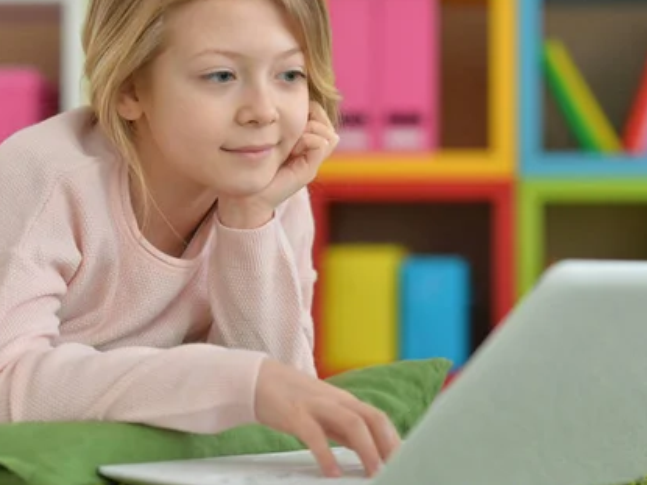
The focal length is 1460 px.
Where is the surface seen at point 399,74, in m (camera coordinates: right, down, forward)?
(0.15, -0.32, 2.80)

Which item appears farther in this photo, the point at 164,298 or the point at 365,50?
the point at 365,50

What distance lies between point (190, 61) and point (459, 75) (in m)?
1.99

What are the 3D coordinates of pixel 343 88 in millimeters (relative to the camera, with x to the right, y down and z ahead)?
(39, -297, 2805)

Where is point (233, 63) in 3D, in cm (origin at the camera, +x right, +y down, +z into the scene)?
(-7, -14, 116)

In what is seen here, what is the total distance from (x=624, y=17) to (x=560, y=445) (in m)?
2.27

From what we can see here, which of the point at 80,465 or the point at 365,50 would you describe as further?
the point at 365,50

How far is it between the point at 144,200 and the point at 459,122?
193cm

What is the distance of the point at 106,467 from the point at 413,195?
184 cm

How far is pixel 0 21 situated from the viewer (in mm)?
3192

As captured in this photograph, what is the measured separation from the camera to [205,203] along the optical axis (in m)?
1.32

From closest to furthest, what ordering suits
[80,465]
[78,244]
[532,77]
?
[80,465] → [78,244] → [532,77]

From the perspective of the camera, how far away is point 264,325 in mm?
1301

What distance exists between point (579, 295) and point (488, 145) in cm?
232

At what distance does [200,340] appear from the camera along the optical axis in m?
1.39

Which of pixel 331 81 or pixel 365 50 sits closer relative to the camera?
pixel 331 81

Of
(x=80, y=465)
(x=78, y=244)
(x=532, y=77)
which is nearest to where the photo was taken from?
(x=80, y=465)

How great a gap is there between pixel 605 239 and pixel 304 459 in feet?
6.91

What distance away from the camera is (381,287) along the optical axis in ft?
9.09

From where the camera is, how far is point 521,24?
2.78 m

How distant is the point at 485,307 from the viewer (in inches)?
121

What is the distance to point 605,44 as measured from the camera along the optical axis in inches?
121

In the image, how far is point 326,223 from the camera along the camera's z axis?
2.89 metres
